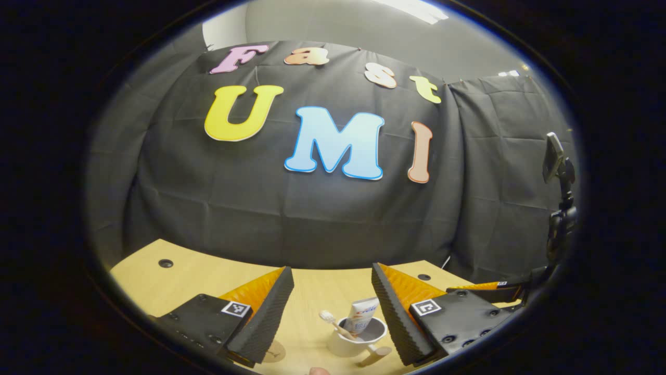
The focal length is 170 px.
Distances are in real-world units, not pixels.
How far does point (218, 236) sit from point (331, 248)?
49.3 cm

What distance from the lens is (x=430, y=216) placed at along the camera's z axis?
80.8cm

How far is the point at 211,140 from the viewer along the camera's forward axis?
569 mm

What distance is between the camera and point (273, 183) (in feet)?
2.11

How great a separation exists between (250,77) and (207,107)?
29.6cm

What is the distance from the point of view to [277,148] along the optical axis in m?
0.66

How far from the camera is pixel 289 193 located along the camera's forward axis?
2.150 feet

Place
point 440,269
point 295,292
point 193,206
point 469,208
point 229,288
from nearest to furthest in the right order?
1. point 229,288
2. point 295,292
3. point 193,206
4. point 440,269
5. point 469,208

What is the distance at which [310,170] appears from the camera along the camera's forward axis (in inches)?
26.97

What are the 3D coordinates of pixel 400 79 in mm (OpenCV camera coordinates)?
(447, -828, 798)

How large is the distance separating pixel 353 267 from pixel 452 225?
0.71 metres

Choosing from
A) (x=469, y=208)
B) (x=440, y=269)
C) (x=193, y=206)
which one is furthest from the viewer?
(x=469, y=208)

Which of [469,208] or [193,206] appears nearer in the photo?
[193,206]

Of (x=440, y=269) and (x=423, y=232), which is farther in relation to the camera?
(x=423, y=232)

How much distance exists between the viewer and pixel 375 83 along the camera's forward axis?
76.0cm

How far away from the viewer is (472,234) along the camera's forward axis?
2.331ft

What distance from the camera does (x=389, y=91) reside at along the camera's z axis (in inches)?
30.72

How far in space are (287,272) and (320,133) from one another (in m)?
0.68

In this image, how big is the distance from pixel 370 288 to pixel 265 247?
0.45 meters

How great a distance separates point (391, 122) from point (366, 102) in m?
0.18

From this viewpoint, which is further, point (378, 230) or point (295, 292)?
point (378, 230)

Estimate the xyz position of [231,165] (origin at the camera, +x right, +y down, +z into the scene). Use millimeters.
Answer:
(-425, -118, 601)

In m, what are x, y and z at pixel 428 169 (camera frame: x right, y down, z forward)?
(0.533, -0.137, 0.810)
